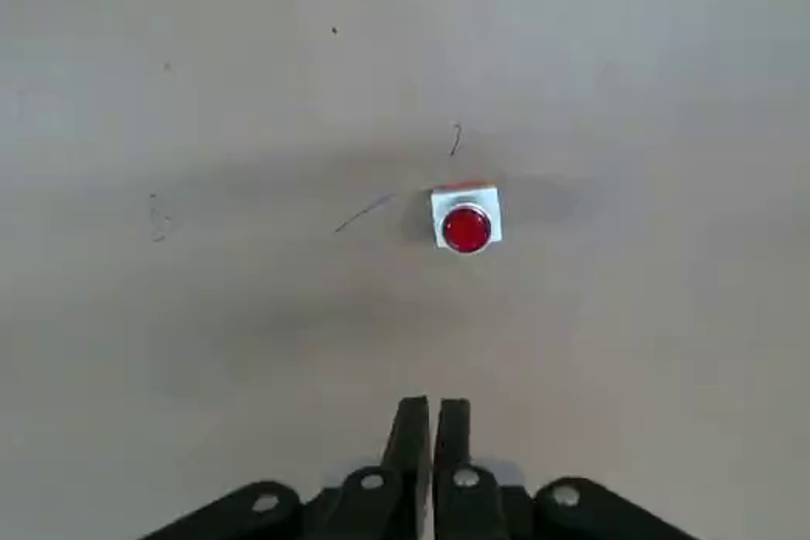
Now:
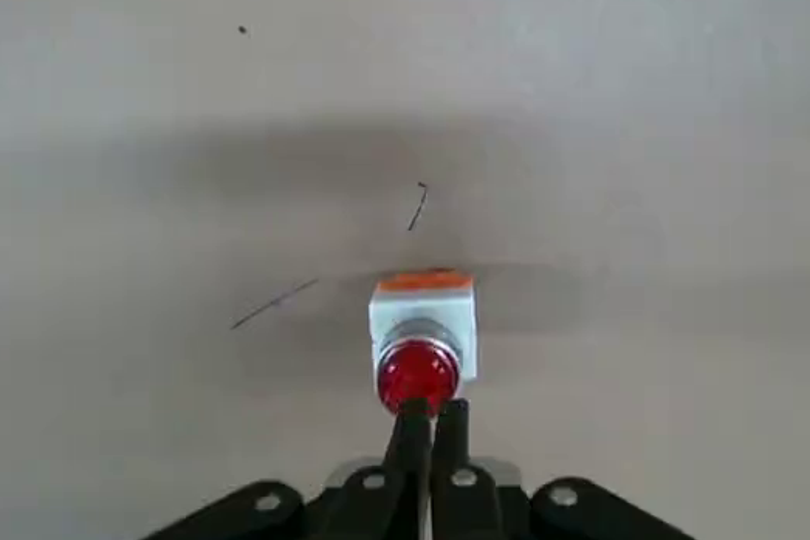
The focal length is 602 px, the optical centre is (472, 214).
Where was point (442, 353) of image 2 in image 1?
[480, 211]
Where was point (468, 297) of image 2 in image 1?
[496, 187]
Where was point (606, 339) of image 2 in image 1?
[592, 224]
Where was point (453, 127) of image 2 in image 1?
[478, 83]
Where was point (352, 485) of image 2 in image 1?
on the gripper
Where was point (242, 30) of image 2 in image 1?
[336, 27]
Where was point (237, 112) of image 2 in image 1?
[334, 82]
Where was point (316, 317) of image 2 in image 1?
[393, 221]
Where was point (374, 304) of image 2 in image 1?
[433, 196]
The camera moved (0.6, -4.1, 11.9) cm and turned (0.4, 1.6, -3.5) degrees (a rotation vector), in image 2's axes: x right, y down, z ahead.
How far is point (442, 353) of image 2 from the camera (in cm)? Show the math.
In image 1: (480, 211)
Lens distortion: small
With the camera's turn undone = (480, 211) rotated by (-0.4, -1.6, 3.5) degrees = (463, 215)
Parallax in y = 215 - 353 = -138 px
Pixels from centre = 215 - 214 = 1 px
Depth = (focal length × move down - pixels from centre × move ahead) / parallax = (602 × (-4.1) - 1 × 11.9) / (-138) = (-2468.2 - 11.9) / (-138) = -2480.1 / (-138) = 18.0 cm
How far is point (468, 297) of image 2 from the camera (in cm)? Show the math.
In image 1: (496, 187)
Lens distortion: small
With the camera's turn undone = (496, 187) rotated by (-0.4, -1.6, 3.5) degrees = (481, 192)
Parallax in y = 192 - 297 = -105 px
Pixels from centre = 192 - 214 = -22 px
Depth = (focal length × move down - pixels from centre × move ahead) / parallax = (602 × (-4.1) - (-22) × 11.9) / (-105) = (-2468.2 - (-261.8)) / (-105) = -2206.4 / (-105) = 21.0 cm
